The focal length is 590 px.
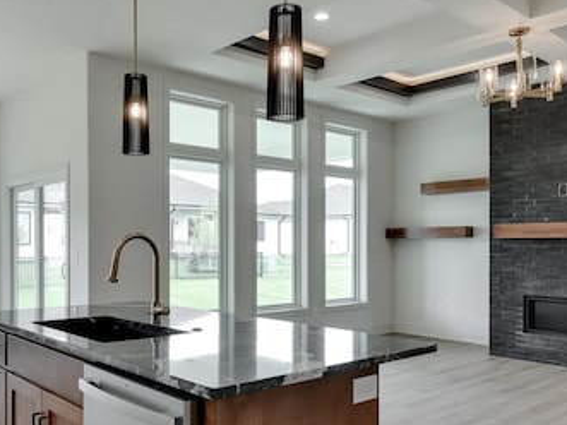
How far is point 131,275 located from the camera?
5268 millimetres

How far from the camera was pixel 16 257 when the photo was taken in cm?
640

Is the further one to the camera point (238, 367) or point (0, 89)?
point (0, 89)

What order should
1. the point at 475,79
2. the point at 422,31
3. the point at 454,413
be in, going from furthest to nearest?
the point at 475,79
the point at 422,31
the point at 454,413

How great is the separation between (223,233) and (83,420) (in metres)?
4.36

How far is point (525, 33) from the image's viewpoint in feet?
16.3

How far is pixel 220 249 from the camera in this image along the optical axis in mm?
6312

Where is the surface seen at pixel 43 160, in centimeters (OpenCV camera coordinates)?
(-243, -53, 577)

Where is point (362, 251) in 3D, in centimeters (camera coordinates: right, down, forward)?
(102, 52, 794)

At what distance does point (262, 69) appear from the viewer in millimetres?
5803

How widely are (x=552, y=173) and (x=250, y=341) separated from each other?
524 cm

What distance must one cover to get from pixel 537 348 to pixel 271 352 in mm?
5366

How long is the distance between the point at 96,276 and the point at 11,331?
2.62m

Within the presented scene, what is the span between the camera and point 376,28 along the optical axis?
18.2 ft

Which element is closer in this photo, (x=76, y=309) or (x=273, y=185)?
(x=76, y=309)

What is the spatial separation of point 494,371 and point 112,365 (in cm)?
498

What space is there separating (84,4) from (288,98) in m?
2.64

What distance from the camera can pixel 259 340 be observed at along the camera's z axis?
2.14 m

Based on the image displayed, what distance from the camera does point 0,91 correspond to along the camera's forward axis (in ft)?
20.7

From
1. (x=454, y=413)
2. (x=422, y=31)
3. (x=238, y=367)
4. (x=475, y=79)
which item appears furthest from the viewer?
(x=475, y=79)

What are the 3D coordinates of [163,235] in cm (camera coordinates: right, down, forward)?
(-116, 22, 558)

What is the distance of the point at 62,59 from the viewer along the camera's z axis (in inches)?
209

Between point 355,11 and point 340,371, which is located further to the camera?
point 355,11
